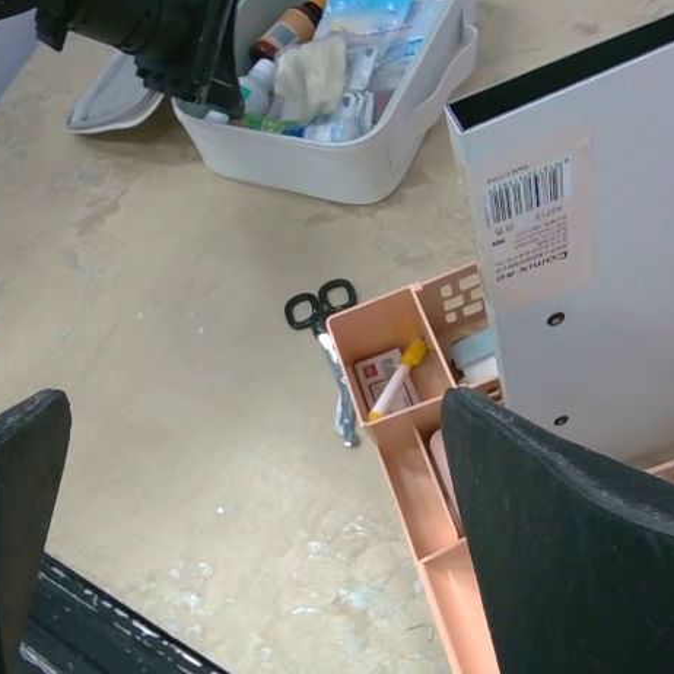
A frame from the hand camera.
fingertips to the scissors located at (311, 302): 41.0 centimeters.
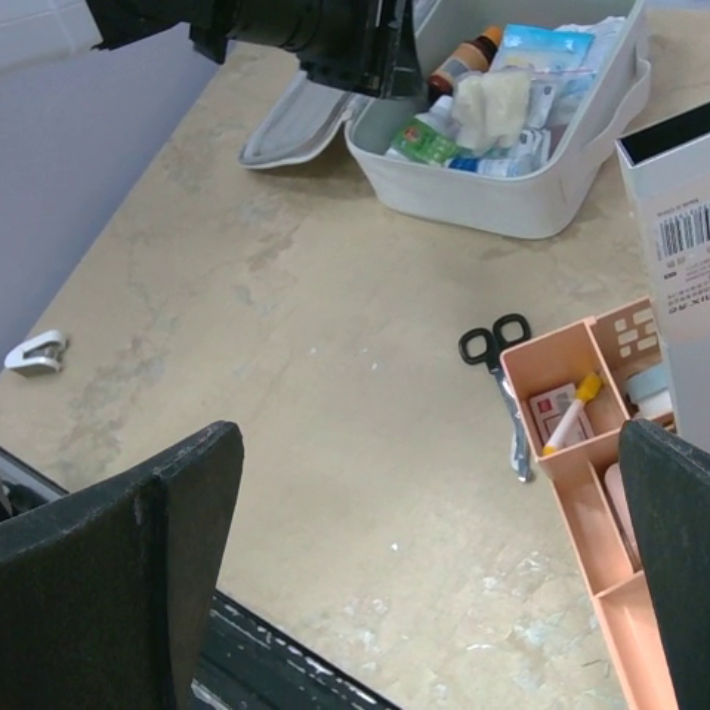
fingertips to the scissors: 41.4 centimeters.
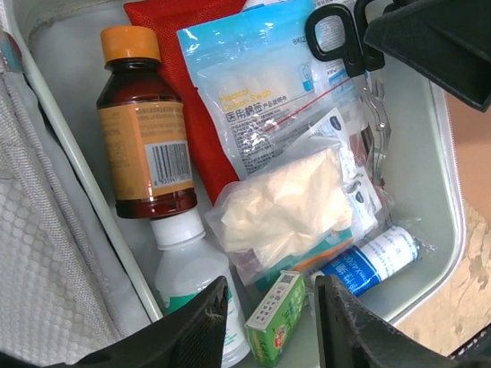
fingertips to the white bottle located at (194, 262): 9.3 centimeters.
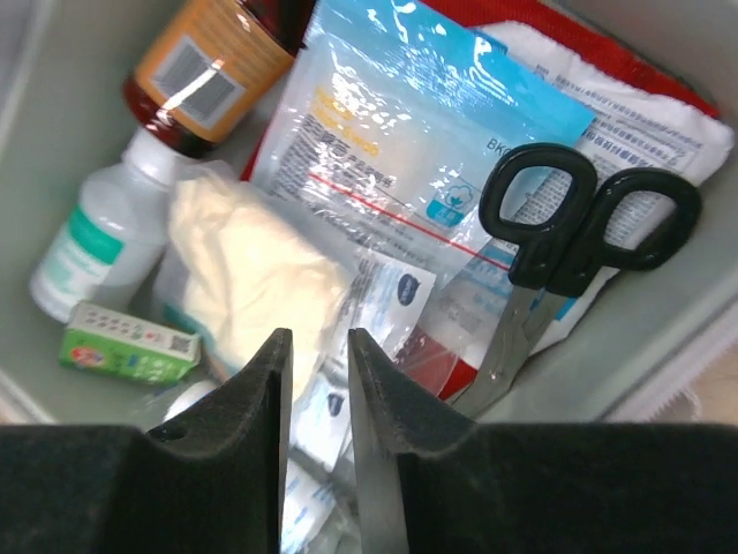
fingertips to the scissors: 8.3 centimeters.
